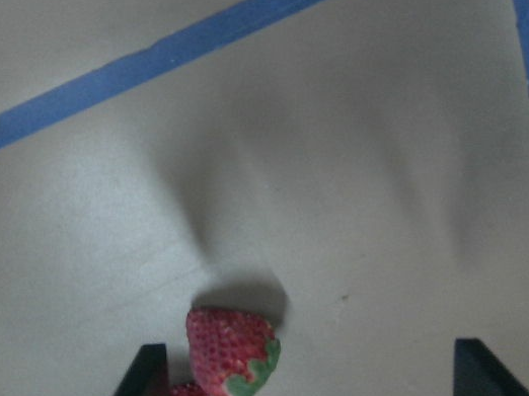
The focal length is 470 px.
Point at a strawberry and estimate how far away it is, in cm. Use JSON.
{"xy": [233, 343], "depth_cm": 16.0}
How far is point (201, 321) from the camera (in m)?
0.169
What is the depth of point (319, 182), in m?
0.168
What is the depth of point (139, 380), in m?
0.123
